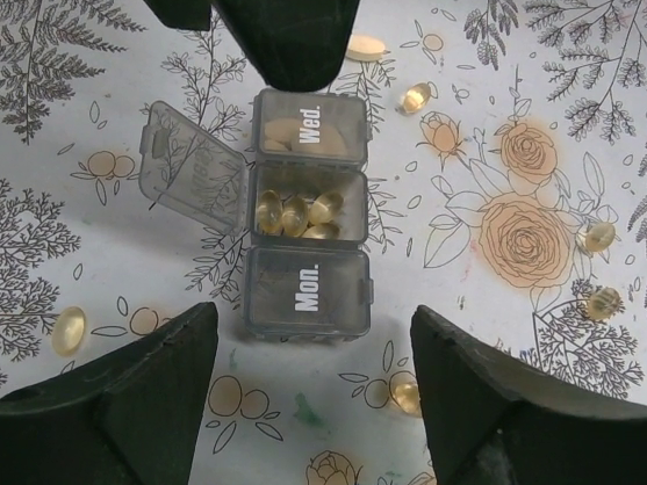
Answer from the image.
Measured from the camera, pixel (x=460, y=222) sits behind pixel (x=177, y=441) by seventy-three millimetres.
Measured from the camera, pixel (x=279, y=174) is one hundred fifty-four millimetres away.
The photo places pixel (x=302, y=166) at a depth of one hundred fifty-three millimetres.
